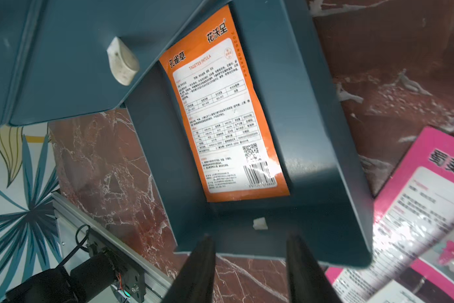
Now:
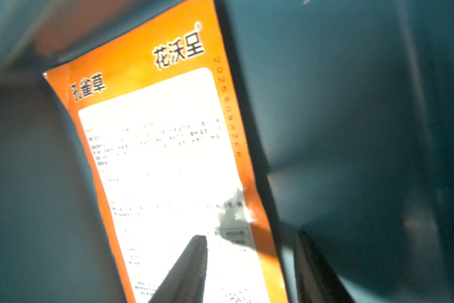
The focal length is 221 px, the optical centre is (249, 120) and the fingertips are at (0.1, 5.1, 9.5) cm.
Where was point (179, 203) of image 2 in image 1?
[220, 110]
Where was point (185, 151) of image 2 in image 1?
[222, 80]
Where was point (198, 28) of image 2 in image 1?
[224, 20]
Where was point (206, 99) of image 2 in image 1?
[230, 52]
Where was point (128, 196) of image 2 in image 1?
[197, 112]
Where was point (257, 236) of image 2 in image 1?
[257, 115]
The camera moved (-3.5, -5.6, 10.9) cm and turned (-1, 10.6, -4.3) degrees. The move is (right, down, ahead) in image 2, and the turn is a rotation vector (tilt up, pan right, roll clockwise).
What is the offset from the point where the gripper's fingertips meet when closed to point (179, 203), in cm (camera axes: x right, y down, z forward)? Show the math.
Same point in image 1: (220, 110)
Lens distortion: small
With the camera's turn undone = (220, 110) rotated by (1, -10.6, 4.3) degrees = (178, 102)
Disparity in y = 102 − 203 = -101 px
Pixels from centre = 102 − 120 = -18 px
Depth = (focal length × move down − pixels from centre × move ahead) / disparity = (221 × (-5.6) − (-18) × 10.9) / (-101) = (-1237.6 − (-196.2)) / (-101) = -1041.4 / (-101) = 10.3 cm
Right of the camera ≈ -3.3 cm
Down from the camera ≈ 3.6 cm
From the fingertips = (right, down, depth) − fingertips = (-3.3, 3.6, 10.3) − (0.1, 5.1, 9.5) = (-3.4, -1.5, 0.8) cm
Between the fingers? maybe
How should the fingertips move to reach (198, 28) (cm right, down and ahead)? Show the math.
Same point in image 1: (224, 20)
Lens distortion: small, but non-square pixels can throw off triangulation
Depth by eye ≈ 8.8 cm
Right of the camera ≈ -2.0 cm
Down from the camera ≈ -3.4 cm
From the fingertips = (right, down, depth) − fingertips = (-2.0, -3.4, 8.8) − (0.1, 5.1, 9.5) = (-2.1, -8.5, -0.7) cm
Between the fingers? no
